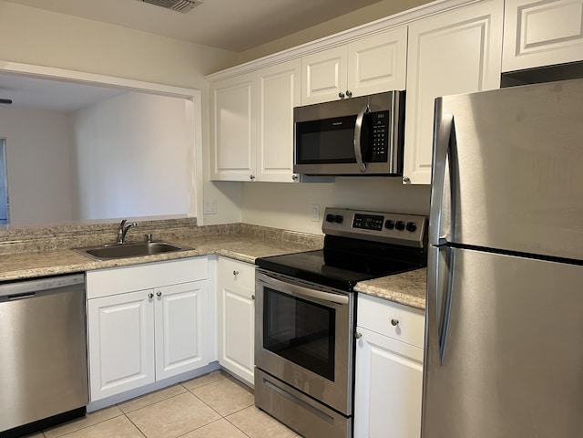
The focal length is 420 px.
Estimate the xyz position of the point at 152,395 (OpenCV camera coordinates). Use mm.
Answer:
(-888, 1127, 2711)

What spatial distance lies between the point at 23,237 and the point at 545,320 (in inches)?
110

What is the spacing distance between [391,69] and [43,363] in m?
2.34

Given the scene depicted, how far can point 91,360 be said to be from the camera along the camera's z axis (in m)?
2.42

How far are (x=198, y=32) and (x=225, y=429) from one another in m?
2.58

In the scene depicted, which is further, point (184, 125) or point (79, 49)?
point (184, 125)

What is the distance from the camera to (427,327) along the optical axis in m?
1.42

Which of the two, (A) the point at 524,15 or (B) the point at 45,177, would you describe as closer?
(A) the point at 524,15

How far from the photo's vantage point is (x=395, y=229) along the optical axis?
235cm

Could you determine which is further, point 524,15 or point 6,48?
point 6,48

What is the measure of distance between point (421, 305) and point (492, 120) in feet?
2.44

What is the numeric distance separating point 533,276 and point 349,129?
1294 millimetres

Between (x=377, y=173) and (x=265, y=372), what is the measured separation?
4.19ft

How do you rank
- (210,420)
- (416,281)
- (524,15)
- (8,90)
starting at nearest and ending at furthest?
(524,15)
(416,281)
(210,420)
(8,90)

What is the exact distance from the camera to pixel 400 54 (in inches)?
78.8

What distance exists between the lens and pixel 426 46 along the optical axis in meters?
1.90

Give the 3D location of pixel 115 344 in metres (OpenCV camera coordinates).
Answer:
(-1.04, 0.74, 2.50)

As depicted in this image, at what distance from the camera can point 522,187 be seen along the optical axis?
1.17m

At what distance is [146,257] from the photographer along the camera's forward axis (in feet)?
8.41

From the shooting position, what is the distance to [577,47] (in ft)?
4.83

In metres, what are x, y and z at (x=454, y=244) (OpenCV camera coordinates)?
(0.51, 0.08, 1.33)

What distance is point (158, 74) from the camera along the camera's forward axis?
3107 mm

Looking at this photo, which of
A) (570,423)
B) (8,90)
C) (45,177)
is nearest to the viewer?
(570,423)
